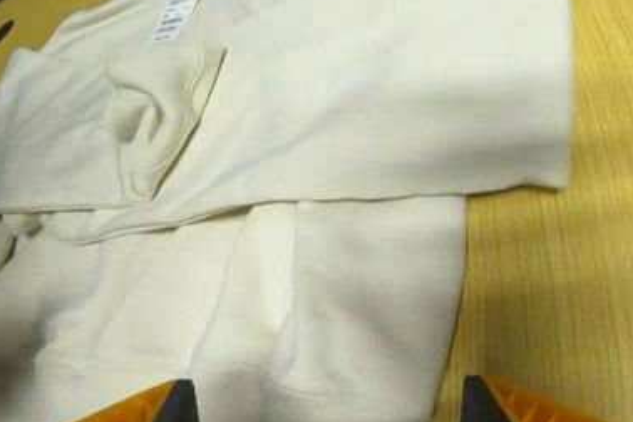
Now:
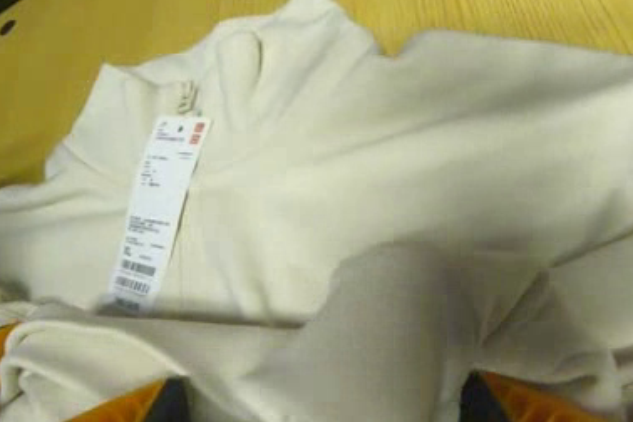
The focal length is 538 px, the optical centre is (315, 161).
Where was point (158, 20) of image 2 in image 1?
out of view
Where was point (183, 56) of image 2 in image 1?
out of view
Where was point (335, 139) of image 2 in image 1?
out of view
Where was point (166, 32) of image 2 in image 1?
out of view
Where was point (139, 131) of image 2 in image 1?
out of view
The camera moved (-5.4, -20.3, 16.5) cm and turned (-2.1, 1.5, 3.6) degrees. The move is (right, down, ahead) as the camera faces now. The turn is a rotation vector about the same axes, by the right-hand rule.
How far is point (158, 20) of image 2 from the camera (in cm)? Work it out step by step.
In image 1: out of view, so can't triangulate
Depth by eye ~ 38.4 cm
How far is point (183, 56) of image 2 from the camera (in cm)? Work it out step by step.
In image 1: out of view, so can't triangulate
Depth by eye ~ 33.7 cm
